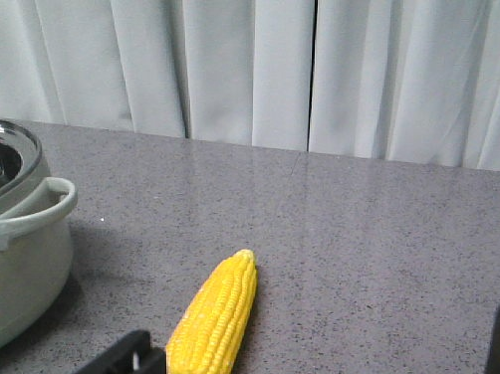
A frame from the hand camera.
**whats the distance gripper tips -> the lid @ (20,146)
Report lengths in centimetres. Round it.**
Distance is 40 cm.

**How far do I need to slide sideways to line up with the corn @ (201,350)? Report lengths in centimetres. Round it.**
8 cm to the left, more or less.

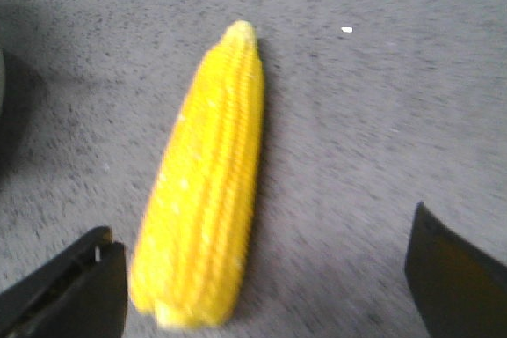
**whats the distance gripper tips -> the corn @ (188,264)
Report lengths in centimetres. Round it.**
Distance is 8 cm.

